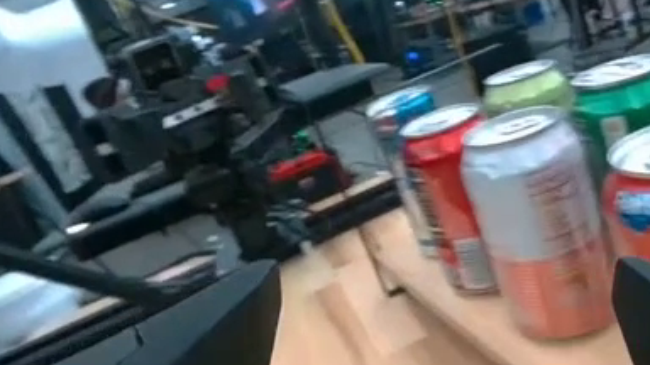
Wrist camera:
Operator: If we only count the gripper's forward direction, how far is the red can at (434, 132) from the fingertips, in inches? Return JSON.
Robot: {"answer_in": 9.8}
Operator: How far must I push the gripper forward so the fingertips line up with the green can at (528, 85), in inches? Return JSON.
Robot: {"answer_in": 12.1}
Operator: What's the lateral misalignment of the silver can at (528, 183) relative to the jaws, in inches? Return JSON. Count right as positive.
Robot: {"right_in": 2.0}
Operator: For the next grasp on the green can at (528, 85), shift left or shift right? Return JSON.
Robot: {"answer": "right"}
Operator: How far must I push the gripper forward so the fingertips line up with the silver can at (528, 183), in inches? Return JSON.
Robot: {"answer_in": 6.4}
